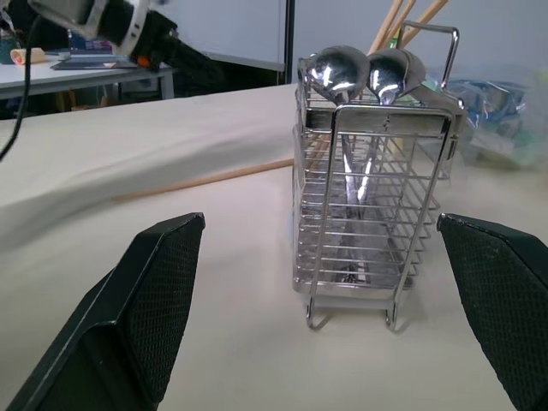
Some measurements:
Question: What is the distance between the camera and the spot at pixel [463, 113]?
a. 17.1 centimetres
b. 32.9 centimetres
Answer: a.

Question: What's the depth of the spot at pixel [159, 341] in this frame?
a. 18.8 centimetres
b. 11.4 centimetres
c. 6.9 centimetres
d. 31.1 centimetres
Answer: c.

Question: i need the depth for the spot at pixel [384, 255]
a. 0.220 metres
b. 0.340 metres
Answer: a.

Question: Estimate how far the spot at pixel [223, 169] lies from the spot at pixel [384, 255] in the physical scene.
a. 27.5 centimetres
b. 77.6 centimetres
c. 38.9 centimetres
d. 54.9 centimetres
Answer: a.

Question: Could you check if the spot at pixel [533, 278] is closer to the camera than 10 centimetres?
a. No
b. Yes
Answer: b.

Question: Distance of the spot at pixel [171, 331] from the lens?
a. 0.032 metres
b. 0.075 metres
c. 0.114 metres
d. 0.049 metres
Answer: b.

